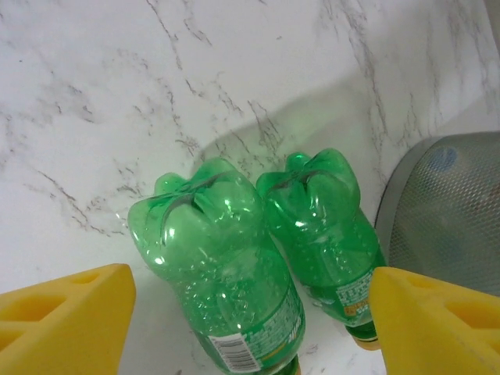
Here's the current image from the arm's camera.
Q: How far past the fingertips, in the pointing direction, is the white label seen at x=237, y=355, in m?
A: 0.02 m
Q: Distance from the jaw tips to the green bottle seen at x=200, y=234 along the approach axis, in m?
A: 0.03 m
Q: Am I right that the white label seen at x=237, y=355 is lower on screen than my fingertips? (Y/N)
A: Y
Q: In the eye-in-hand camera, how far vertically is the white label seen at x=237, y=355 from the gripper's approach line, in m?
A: down 0.07 m
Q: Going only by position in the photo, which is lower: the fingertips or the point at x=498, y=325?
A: the point at x=498, y=325
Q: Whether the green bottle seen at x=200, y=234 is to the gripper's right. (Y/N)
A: N
